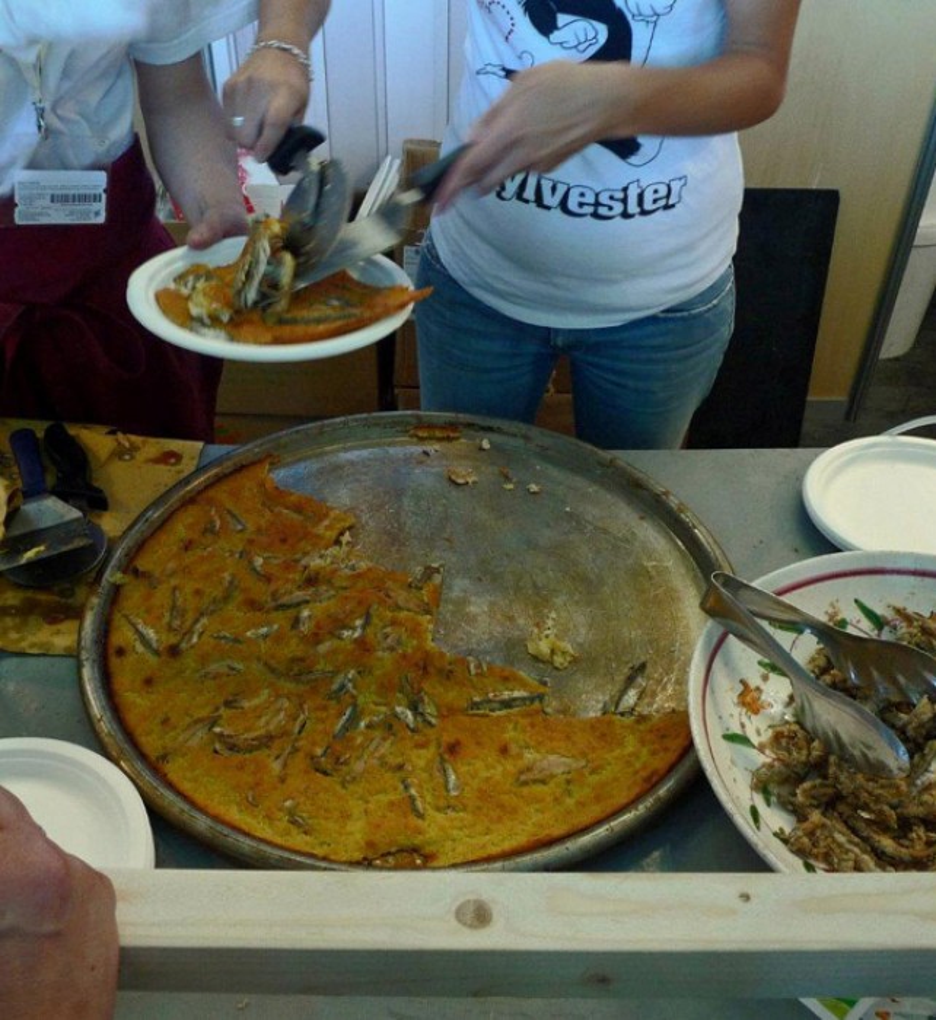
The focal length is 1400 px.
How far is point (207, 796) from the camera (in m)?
1.081
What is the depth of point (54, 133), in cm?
131.5
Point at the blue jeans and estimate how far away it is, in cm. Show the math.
Location: (602, 363)
Opposite edges: (419, 348), (713, 375)
Apparent span = √((713 − 419)² + (375 − 348)²) = 295 px
Real span ≈ 30.6 cm
Depth = focal length × real span ÷ apparent span = 1400 × 30.6 ÷ 295 = 145.2 cm
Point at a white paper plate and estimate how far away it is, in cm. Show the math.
Location: (252, 351)
Opposite edges: (127, 299), (404, 319)
Apparent span = √((404 − 127)² + (319 − 299)²) = 278 px
Real span ≈ 23.3 cm
Depth = focal length × real span ÷ apparent span = 1400 × 23.3 ÷ 278 = 117.3 cm
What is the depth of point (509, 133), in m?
1.120
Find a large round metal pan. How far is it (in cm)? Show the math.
Location: (490, 579)
Opposite edges: (88, 605), (726, 561)
Apparent span = √((726 − 88)² + (605 − 561)²) = 640 px
Real span ≈ 57.9 cm
Depth = focal length × real span ÷ apparent span = 1400 × 57.9 ÷ 640 = 126.7 cm
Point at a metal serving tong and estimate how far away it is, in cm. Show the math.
Location: (808, 692)
Opposite edges: (712, 576), (898, 774)
Apparent span = √((898 − 712)² + (774 − 576)²) = 272 px
Real span ≈ 19.9 cm
Depth = focal length × real span ÷ apparent span = 1400 × 19.9 ÷ 272 = 102.4 cm
